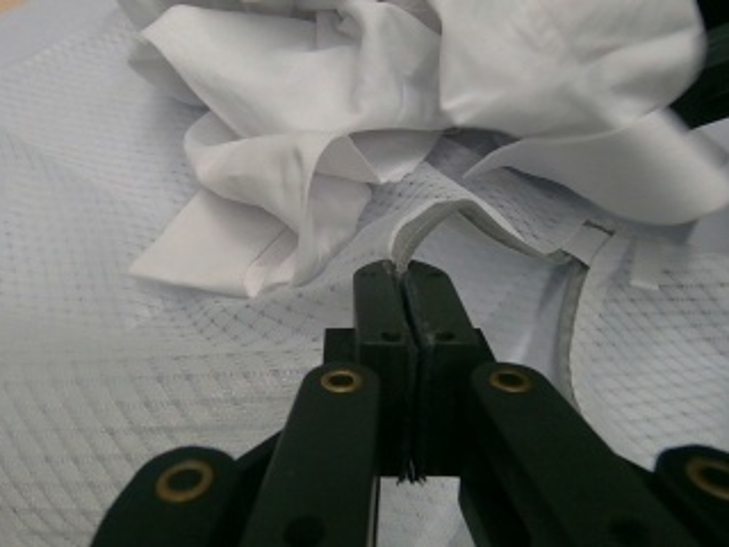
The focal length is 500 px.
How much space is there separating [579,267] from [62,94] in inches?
11.35

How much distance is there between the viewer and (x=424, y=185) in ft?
0.710

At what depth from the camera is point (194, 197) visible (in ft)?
0.750

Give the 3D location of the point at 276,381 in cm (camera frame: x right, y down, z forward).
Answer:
(-3.2, 3.9, 17.7)

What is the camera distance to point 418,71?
0.652 feet

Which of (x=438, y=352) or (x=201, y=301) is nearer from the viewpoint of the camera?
(x=438, y=352)

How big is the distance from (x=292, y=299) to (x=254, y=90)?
0.291 feet

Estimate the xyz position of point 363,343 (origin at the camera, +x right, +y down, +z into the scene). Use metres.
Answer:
(0.000, 0.011, 0.079)

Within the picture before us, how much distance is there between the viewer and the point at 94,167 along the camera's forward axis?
0.797 ft

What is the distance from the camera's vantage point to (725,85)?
0.167 meters

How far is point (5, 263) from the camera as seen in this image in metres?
0.210

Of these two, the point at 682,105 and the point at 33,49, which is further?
the point at 33,49

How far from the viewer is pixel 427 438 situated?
7.9cm

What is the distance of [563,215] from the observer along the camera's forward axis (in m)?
0.229

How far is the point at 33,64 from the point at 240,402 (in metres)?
0.253

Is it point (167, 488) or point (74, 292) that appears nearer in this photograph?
point (167, 488)

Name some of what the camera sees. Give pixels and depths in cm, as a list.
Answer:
- garment [411, 94]: 20.1 cm
